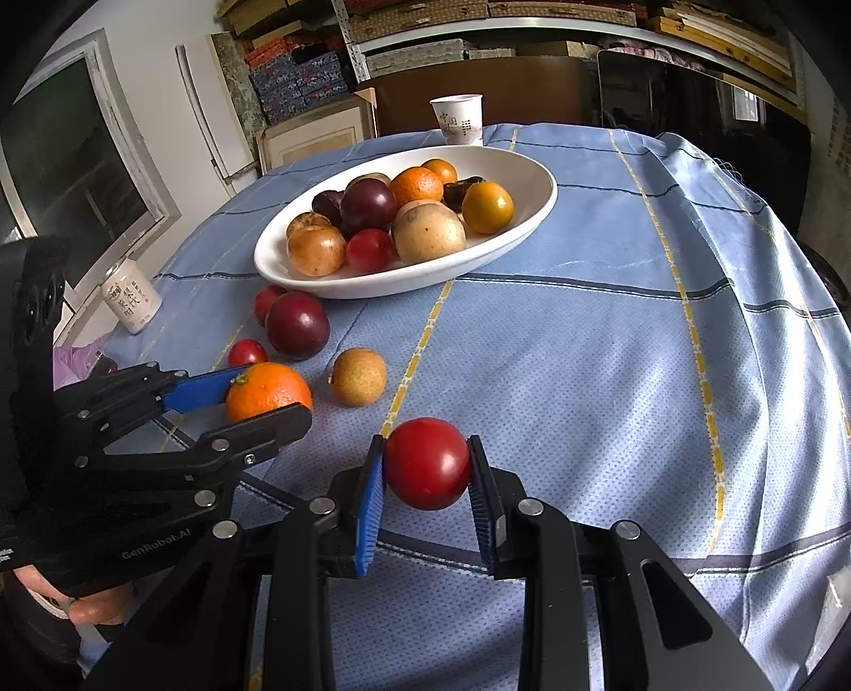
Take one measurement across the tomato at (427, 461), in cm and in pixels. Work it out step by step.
Physical size ≈ 3.1 cm
Edges: (427, 417), (427, 510)
Size in the image = 510 - 417 = 93 px
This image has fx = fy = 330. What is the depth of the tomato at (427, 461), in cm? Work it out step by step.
Depth = focal length * physical size / size in the image = 330 * 3.1 / 93 = 11.0 cm
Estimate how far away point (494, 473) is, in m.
0.091
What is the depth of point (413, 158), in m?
0.321
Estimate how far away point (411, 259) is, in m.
0.182
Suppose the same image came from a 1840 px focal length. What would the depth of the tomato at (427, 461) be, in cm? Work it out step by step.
Depth = focal length * physical size / size in the image = 1840 * 3.1 / 93 = 61.3 cm
